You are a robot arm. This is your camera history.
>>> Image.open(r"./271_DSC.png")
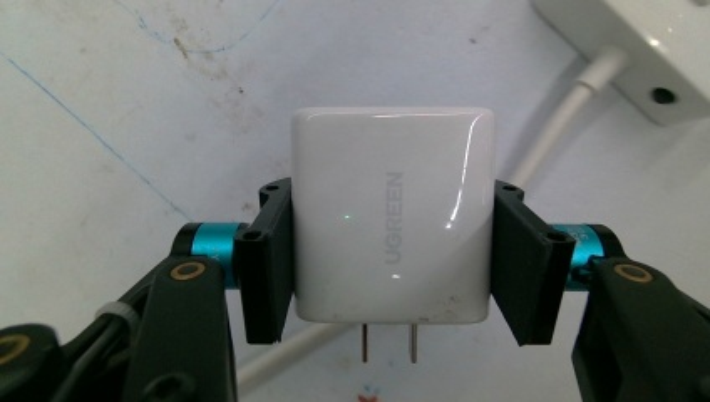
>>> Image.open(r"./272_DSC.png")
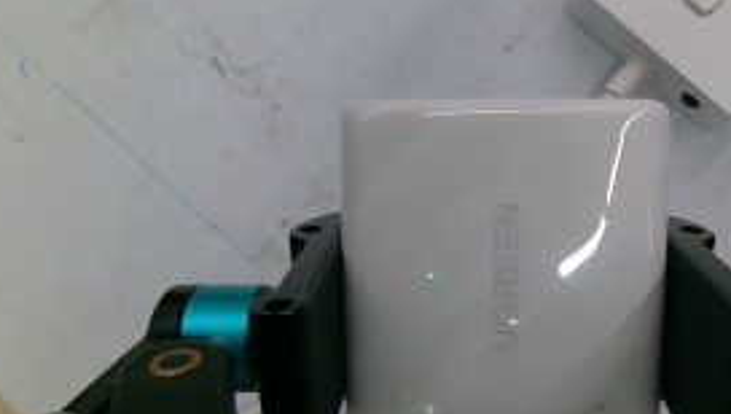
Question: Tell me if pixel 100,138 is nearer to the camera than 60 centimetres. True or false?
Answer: true

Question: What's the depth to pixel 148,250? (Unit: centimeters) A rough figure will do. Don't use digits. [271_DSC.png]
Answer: seventeen centimetres

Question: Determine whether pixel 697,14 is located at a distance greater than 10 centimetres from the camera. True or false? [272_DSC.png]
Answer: true

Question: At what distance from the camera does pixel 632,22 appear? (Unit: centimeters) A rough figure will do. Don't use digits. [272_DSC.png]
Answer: twenty-one centimetres

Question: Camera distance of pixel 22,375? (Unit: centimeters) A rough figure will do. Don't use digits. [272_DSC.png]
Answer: thirty centimetres

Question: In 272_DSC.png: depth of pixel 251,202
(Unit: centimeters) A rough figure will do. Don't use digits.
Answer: twenty-seven centimetres

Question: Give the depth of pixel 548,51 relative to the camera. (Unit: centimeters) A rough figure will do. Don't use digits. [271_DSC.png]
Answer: sixteen centimetres

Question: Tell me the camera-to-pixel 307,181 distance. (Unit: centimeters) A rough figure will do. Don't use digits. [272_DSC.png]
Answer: twenty-seven centimetres

